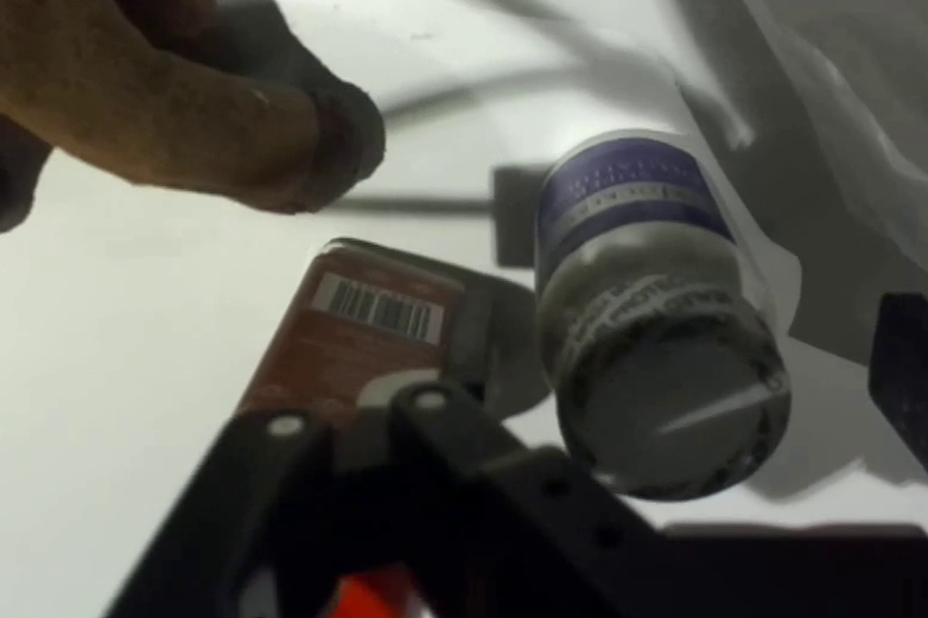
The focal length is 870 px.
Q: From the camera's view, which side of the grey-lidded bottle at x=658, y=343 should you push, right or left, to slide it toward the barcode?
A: right
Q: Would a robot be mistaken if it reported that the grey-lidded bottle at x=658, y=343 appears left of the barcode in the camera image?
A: yes
